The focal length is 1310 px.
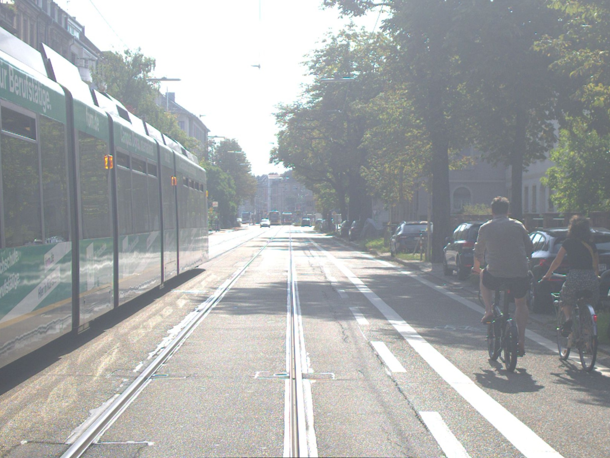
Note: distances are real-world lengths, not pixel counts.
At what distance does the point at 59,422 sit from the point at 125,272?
25.5ft

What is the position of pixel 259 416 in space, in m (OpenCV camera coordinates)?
(-0.36, 1.47, 10.28)

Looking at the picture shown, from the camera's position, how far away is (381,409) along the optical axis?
10676mm

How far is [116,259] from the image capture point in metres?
16.9

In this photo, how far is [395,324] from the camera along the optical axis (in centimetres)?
1961

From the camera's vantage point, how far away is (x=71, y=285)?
13.6m

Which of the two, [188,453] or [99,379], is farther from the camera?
[99,379]

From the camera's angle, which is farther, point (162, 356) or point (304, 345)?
point (304, 345)

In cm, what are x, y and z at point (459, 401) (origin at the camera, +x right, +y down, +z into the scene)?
(133, 147, 1121)

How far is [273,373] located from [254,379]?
21.0 inches

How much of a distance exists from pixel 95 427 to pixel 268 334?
7.86 meters

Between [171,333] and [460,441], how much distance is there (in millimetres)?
9001

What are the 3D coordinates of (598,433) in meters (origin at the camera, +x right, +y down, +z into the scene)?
(2.22, 1.54, 9.91)

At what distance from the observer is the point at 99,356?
1448 cm

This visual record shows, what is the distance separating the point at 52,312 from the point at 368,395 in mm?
3161

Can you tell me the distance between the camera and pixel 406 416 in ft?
34.1

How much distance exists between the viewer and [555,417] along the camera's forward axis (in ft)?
34.9

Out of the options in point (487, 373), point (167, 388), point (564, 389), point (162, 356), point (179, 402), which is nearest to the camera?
point (179, 402)

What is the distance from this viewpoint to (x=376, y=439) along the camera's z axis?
9.32m

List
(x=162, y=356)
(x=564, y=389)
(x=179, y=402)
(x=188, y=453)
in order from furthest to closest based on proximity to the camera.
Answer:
(x=162, y=356), (x=564, y=389), (x=179, y=402), (x=188, y=453)

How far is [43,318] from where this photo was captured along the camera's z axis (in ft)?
39.6

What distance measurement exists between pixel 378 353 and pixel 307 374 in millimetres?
2885

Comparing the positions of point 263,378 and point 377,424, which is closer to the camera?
point 377,424
